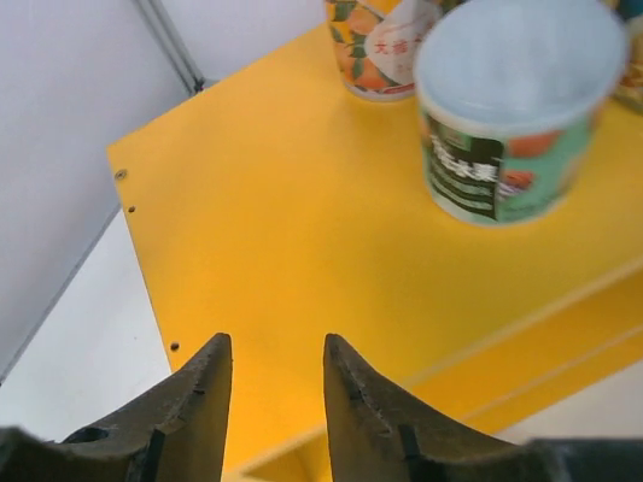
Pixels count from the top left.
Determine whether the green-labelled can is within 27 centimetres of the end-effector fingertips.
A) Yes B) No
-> A
